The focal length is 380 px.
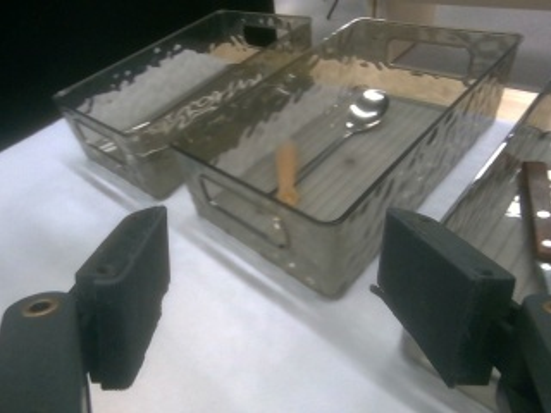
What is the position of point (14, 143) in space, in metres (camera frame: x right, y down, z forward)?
(-0.373, -0.090, 0.500)

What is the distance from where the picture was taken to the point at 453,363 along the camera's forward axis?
0.244 ft

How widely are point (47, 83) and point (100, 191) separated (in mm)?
261

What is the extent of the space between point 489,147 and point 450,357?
322 millimetres

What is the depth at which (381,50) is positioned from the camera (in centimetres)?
40.7

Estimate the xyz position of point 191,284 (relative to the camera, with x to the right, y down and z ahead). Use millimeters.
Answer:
(-63, 58, 274)

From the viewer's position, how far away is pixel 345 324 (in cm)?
24.0

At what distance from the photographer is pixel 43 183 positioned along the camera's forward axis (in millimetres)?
393

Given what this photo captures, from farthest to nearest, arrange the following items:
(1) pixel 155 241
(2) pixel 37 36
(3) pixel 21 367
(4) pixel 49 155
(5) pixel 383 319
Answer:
1. (2) pixel 37 36
2. (4) pixel 49 155
3. (5) pixel 383 319
4. (1) pixel 155 241
5. (3) pixel 21 367

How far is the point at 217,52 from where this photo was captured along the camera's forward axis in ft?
1.721

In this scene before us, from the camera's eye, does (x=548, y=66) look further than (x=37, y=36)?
Yes

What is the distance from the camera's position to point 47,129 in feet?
1.583

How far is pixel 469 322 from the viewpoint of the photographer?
7.1cm

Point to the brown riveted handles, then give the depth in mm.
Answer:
(539, 210), 269 mm

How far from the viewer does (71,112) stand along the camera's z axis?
13.87 inches

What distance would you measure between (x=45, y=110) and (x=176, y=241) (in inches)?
14.70

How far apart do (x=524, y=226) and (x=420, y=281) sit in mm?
240
